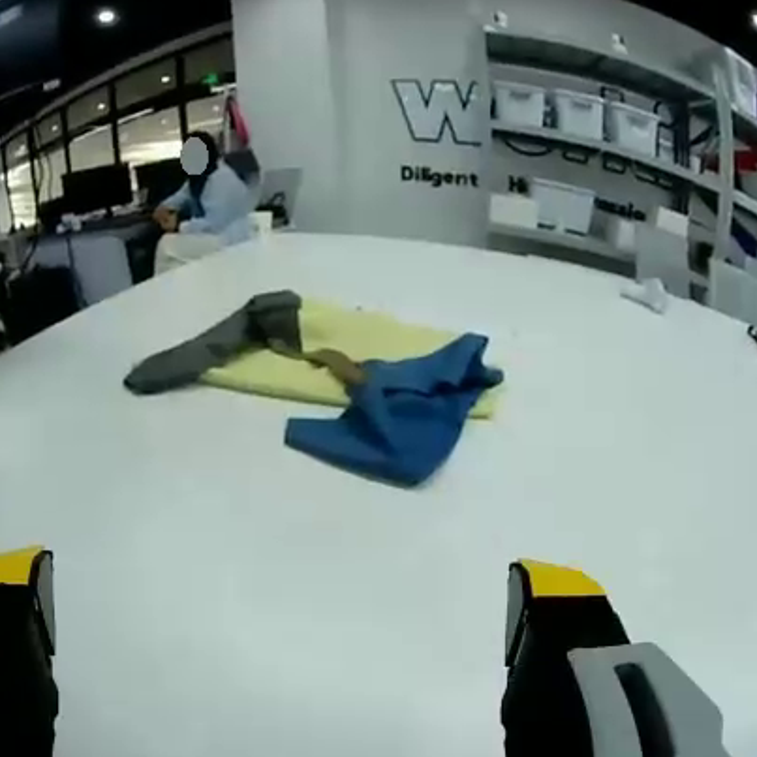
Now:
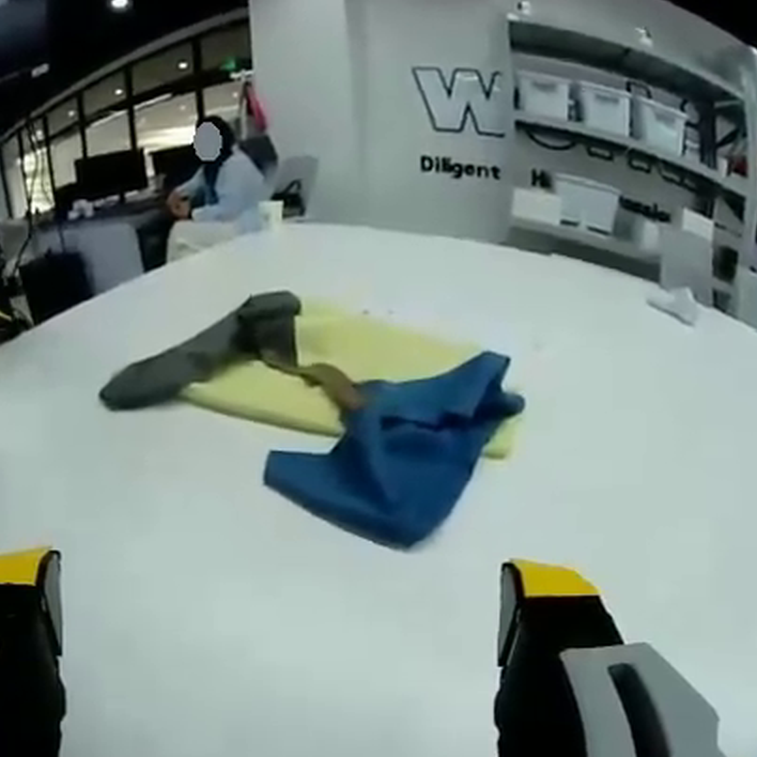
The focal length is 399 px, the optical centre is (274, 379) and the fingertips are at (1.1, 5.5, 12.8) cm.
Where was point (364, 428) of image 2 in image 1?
[368, 398]
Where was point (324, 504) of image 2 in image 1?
[337, 456]
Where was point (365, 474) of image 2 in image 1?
[372, 431]
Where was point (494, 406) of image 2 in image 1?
[477, 379]
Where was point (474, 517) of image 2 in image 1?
[465, 465]
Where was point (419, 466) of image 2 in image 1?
[417, 424]
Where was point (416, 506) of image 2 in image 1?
[416, 453]
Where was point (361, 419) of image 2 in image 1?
[365, 391]
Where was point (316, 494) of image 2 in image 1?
[330, 450]
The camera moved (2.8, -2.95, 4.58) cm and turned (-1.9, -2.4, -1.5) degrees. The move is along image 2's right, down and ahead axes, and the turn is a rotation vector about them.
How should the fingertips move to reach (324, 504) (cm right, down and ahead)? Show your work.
Match in image 1: (337, 456)
Lens distortion: small
Without the rotation = (337, 456) rotated by (1.9, 2.4, 1.5) degrees = (352, 445)
Shift in y = 445 - 504 = -59 px
Pixels from centre = 445 - 379 = 66 px
Depth = (focal length * move down - pixels from centre * move ahead) / shift = (399 * (-2.95) - 66 * 4.58) / (-59) = (-1177.05 - 302.28) / (-59) = -1479.33 / (-59) = 25.1 cm
Right of the camera: about 3.3 cm
Down from the camera: about 8.2 cm
Offset = (right, down, depth) - fingertips = (3.3, 8.2, 25.1) - (1.1, 5.5, 12.8) = (2.2, 2.7, 12.3) cm
Would the fingertips close on that exact spot? no
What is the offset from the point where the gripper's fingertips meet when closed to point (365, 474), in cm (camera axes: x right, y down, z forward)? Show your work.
Match in image 1: (372, 431)
Lens distortion: small
Without the rotation = (372, 431) rotated by (1.9, 2.4, 1.5) degrees = (388, 421)
Shift in y = 421 - 474 = -53 px
Pixels from centre = 421 - 379 = 42 px
Depth = (focal length * move down - pixels from centre * move ahead) / shift = (399 * (-2.95) - 42 * 4.58) / (-53) = (-1177.05 - 192.36) / (-53) = -1369.41 / (-53) = 25.8 cm
Right of the camera: about 6.1 cm
Down from the camera: about 6.4 cm
Offset = (right, down, depth) - fingertips = (6.1, 6.4, 25.8) - (1.1, 5.5, 12.8) = (5.0, 0.9, 13.0) cm
Would the fingertips close on that exact spot? no
